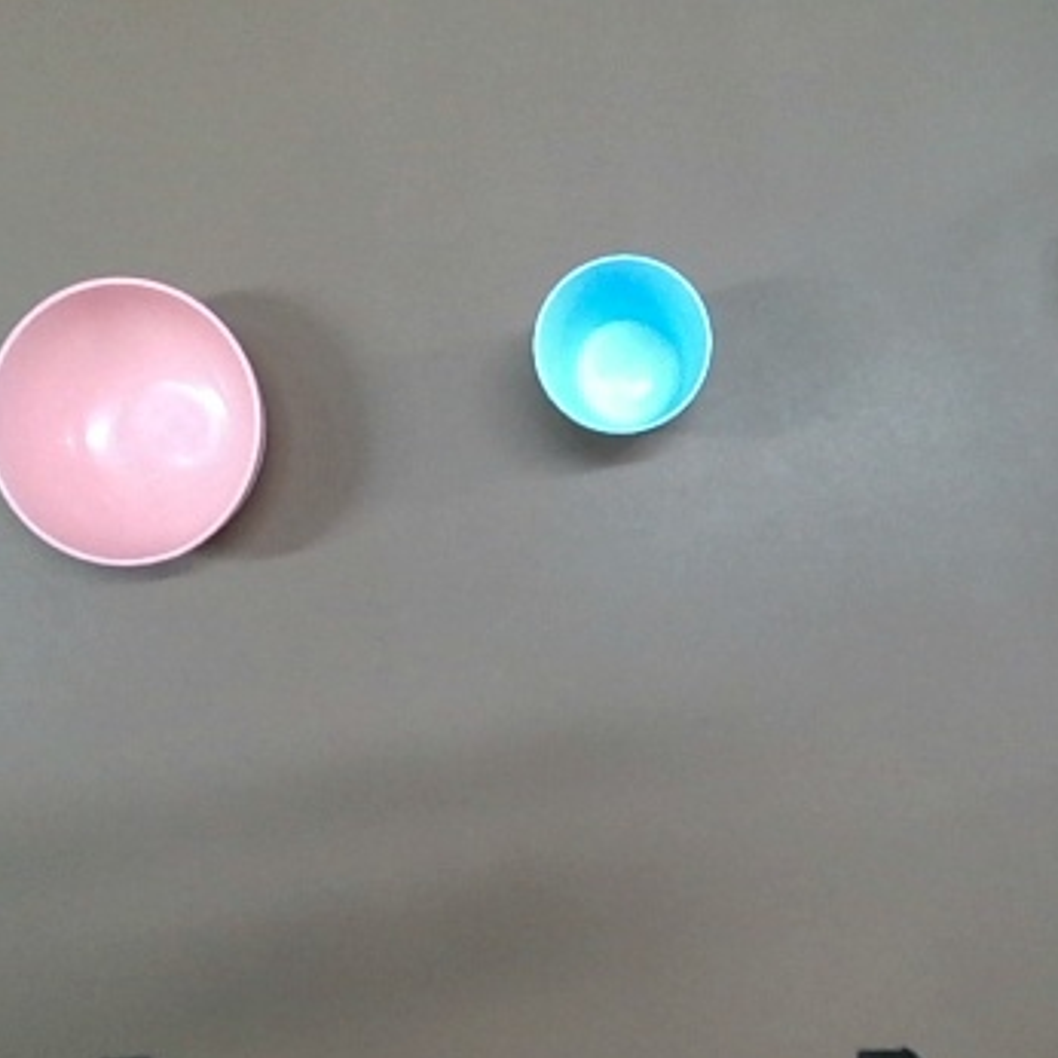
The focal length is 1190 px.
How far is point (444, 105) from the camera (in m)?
0.584
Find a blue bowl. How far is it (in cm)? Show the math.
Pixel: (622, 344)
Edge pixels: (622, 255), (622, 432)
Apparent span = 432 - 255 = 177 px
True span ≈ 8.7 cm
Distance from the camera = focal length * true span / apparent span = 1190 * 8.7 / 177 = 58.5 cm
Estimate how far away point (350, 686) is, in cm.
60.6
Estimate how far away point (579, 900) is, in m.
0.605
